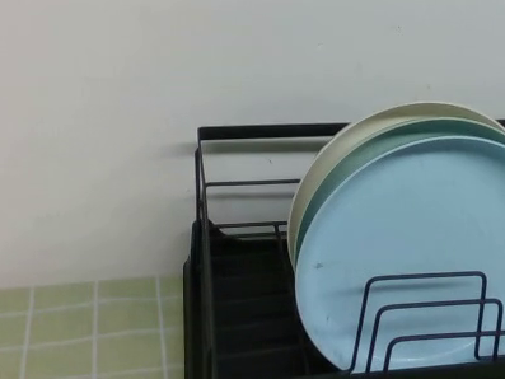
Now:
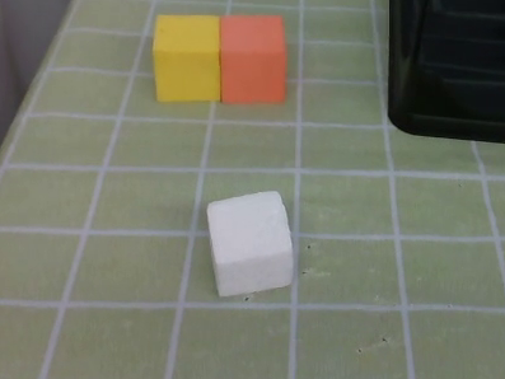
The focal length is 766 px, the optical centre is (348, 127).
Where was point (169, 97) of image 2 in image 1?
out of view
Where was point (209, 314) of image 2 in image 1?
out of view
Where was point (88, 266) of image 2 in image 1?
out of view
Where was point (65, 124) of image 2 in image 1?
out of view
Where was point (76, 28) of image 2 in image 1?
out of view
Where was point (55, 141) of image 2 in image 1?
out of view
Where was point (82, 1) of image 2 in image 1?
out of view
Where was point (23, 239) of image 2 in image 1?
out of view
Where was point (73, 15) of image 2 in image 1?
out of view
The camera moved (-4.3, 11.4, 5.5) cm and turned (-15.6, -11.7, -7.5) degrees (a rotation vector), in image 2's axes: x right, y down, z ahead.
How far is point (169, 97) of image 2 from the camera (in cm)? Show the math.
Same point in image 1: out of view, so can't triangulate
Depth by eye ≈ 44.9 cm
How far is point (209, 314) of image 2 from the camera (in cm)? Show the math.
Same point in image 1: out of view, so can't triangulate
Depth by eye ≈ 34.0 cm
